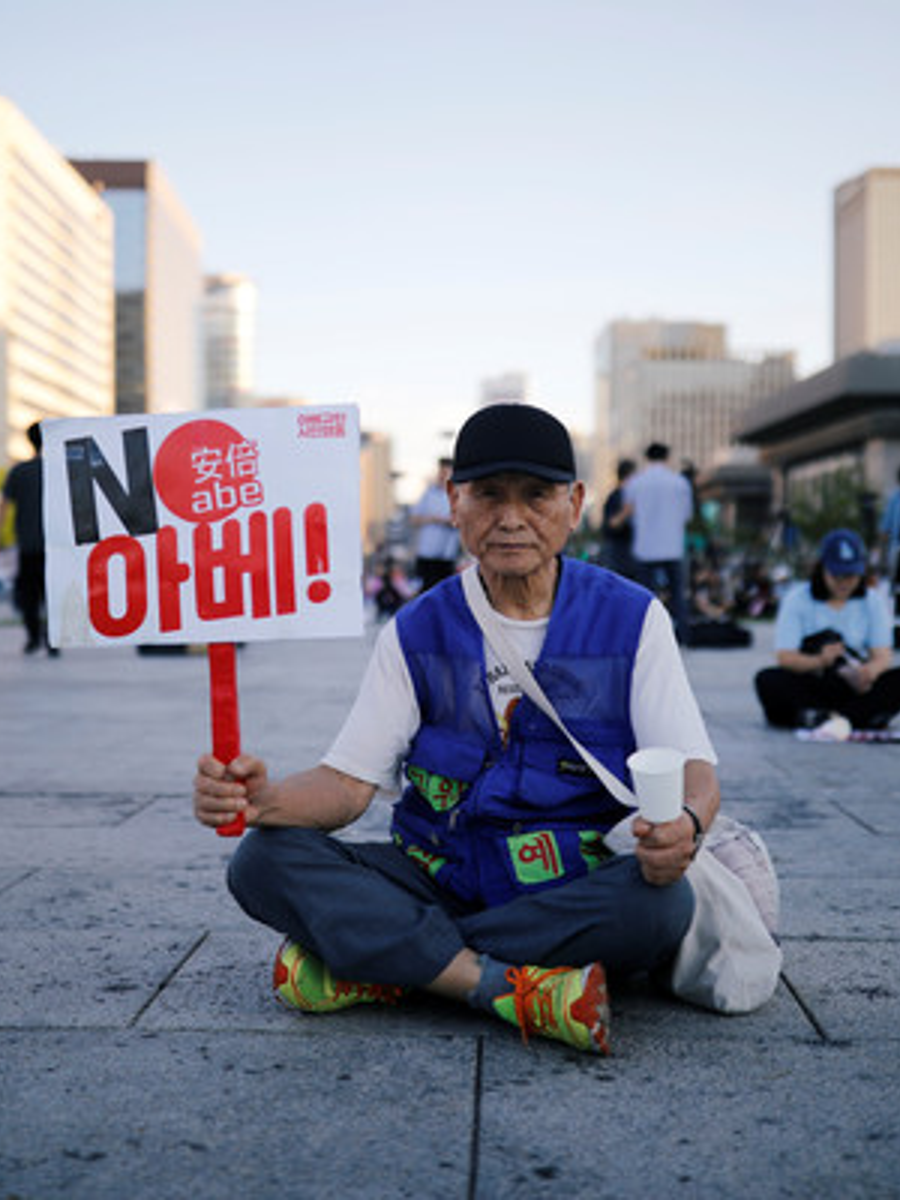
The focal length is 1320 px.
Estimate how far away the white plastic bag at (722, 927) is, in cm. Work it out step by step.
Endpoints: (747, 825), (717, 1013)
True size: about 38.2 cm
Size in the image = sqrt((747 - 717)^2 + (1013 - 825)^2) = 190 px
Distance from the camera = focal length * true size / size in the image = 1320 * 38.2 / 190 = 265.4 cm
